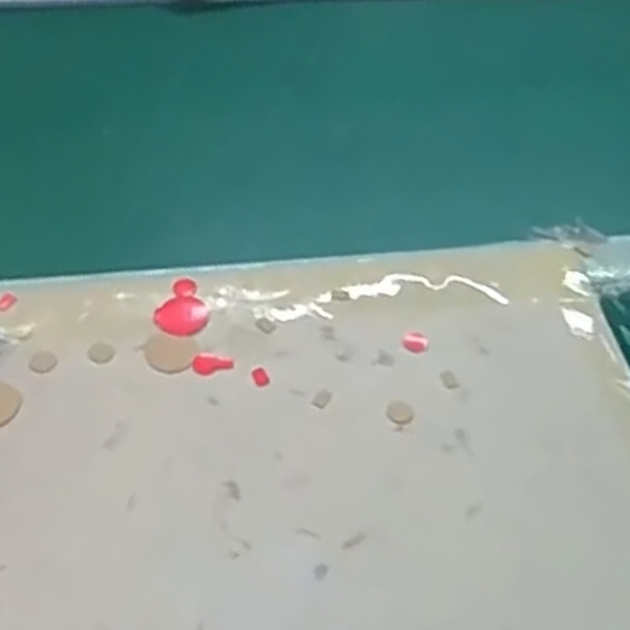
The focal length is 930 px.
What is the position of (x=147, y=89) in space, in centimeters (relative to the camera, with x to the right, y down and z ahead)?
(-12.9, -17.3, 71.9)

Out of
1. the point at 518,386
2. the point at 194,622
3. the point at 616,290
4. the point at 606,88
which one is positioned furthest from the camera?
the point at 606,88

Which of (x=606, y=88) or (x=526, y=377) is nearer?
(x=526, y=377)

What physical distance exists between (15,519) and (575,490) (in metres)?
0.278

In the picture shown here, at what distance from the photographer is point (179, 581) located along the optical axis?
42.6 centimetres

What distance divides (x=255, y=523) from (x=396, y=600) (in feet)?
0.252

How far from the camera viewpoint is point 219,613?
418 millimetres

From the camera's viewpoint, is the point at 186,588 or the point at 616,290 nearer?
the point at 186,588

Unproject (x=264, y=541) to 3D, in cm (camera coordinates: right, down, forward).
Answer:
(-2.4, 10.9, 44.3)

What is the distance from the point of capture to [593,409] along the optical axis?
1.665ft

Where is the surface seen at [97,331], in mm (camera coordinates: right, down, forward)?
(-122, 9, 519)

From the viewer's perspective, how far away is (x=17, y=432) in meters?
0.473

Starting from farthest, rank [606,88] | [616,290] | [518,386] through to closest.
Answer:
1. [606,88]
2. [616,290]
3. [518,386]

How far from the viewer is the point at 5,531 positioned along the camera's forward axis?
0.438 m

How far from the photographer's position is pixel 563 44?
764mm

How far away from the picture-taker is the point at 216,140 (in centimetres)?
70.5

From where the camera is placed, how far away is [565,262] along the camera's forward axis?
1.896 feet

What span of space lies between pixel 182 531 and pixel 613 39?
1.859 ft

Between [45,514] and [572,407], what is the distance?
0.924 ft

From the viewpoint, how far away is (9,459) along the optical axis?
463mm

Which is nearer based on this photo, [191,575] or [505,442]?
[191,575]

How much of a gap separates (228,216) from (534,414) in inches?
11.35

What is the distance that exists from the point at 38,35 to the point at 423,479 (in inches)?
19.15
